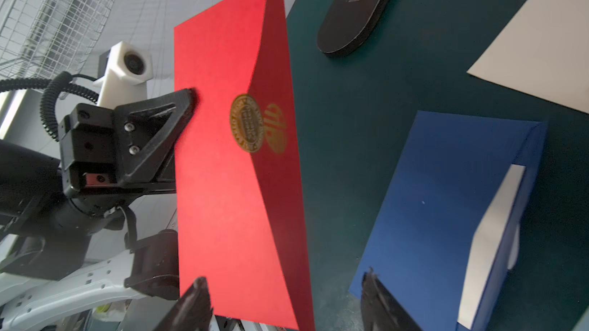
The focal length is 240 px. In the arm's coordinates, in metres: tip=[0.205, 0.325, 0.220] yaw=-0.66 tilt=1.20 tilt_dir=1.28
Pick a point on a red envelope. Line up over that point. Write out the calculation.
Red envelope: pixel (241, 217)
Going straight down, the gripper lands at: (435, 313)
Gap right in the picture ≈ -0.045 m
Gap up in the picture ≈ 0.043 m
Picture right, in the arm's axes = (cos(yaw), sin(yaw)) = (cos(-0.66), sin(-0.66)) = (0.790, -0.613)
Picture up, in the arm's axes = (-sin(yaw), cos(yaw)) = (0.613, 0.790)
Move = gap right · picture right + gap up · picture up = -0.045 · (0.790, -0.613) + 0.043 · (0.613, 0.790) = (-0.009, 0.062) m
New position = tip + move = (0.205, 0.325) + (-0.009, 0.062) = (0.196, 0.387) m
Distance to move = √((-0.009)² + 0.062²) = 0.063 m
Lined up before moving (within 0.02 m)? 0.063 ≥ 0.02, so no
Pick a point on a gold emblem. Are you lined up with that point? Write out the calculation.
Gold emblem: pixel (275, 122)
Going straight down, the gripper lands at: (435, 313)
Gap right in the picture ≈ -0.004 m
Gap up in the picture ≈ 0.084 m
Picture right, in the arm's axes = (cos(yaw), sin(yaw)) = (cos(-0.66), sin(-0.66)) = (0.790, -0.613)
Picture up, in the arm's axes = (-sin(yaw), cos(yaw)) = (0.613, 0.790)
Move = gap right · picture right + gap up · picture up = -0.004 · (0.790, -0.613) + 0.084 · (0.613, 0.790) = (0.048, 0.069) m
New position = tip + move = (0.205, 0.325) + (0.048, 0.069) = (0.253, 0.394) m
Distance to move = √(0.048² + 0.069²) = 0.084 m
Lined up (within 0.02 m)? 0.084 ≥ 0.02, so no
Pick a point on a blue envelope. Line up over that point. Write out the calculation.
Blue envelope: pixel (467, 168)
Going straight down, the gripper lands at: (435, 313)
Gap right in the picture ≈ 0.066 m
Gap up in the picture ≈ 0.114 m
Picture right, in the arm's axes = (cos(yaw), sin(yaw)) = (cos(-0.66), sin(-0.66)) = (0.790, -0.613)
Picture up, in the arm's axes = (-sin(yaw), cos(yaw)) = (0.613, 0.790)
Move = gap right · picture right + gap up · picture up = 0.066 · (0.790, -0.613) + 0.114 · (0.613, 0.790) = (0.122, 0.050) m
New position = tip + move = (0.205, 0.325) + (0.122, 0.050) = (0.327, 0.375) m
Distance to move = √(0.122² + 0.050²) = 0.132 m
Lined up before moving (within 0.02 m)? 0.132 ≥ 0.02, so no
